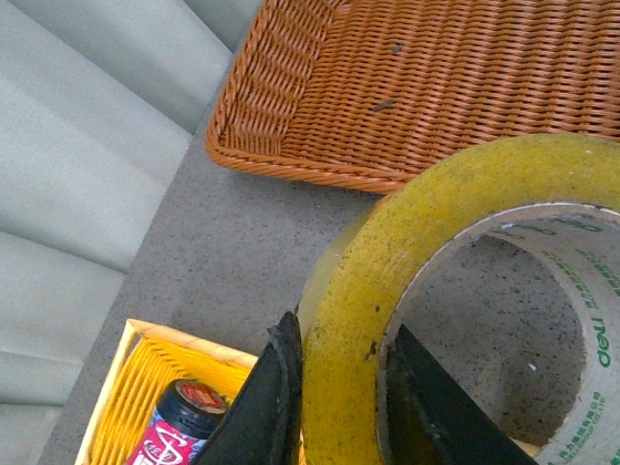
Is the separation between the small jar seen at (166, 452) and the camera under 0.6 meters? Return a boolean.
true
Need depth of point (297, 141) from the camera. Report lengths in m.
0.383 meters
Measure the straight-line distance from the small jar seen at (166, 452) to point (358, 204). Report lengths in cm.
21.7 centimeters
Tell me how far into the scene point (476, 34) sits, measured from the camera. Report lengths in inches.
13.2 inches
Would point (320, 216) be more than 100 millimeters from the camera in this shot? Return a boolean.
true
